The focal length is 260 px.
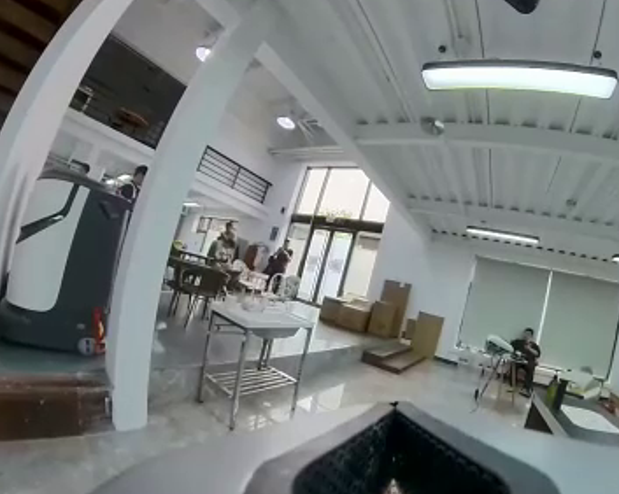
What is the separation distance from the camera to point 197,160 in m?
1.579

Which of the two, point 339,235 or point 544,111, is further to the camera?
point 339,235

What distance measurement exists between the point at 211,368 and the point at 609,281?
606.7 cm

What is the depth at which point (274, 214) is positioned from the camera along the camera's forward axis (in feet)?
20.998

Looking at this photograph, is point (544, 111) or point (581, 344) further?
point (581, 344)

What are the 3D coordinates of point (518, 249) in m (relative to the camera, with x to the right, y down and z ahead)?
(3.727, -0.038, 3.806)

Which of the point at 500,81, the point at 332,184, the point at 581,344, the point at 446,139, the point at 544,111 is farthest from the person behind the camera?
the point at 332,184

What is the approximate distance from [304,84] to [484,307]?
14.784ft

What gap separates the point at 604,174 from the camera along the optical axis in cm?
153.1

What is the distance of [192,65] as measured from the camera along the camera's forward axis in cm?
571.5

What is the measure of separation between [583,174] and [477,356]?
3654 mm

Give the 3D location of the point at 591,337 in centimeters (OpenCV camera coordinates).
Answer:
(489.0, 154.7, 275.5)

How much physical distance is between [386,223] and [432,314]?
84.74 inches

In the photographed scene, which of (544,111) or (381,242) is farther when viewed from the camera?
(381,242)

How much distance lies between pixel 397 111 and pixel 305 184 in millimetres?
4004

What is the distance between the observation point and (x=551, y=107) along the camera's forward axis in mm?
1363

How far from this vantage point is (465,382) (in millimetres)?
3494

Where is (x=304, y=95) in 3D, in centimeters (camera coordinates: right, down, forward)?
(-9.9, -131.3, 222.2)

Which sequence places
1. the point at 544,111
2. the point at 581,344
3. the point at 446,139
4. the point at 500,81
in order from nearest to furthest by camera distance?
the point at 500,81
the point at 544,111
the point at 446,139
the point at 581,344

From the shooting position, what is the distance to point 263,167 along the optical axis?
6.521 m

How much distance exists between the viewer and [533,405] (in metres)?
1.048

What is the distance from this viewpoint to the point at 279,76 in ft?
6.743

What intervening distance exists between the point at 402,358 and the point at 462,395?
133.9 cm
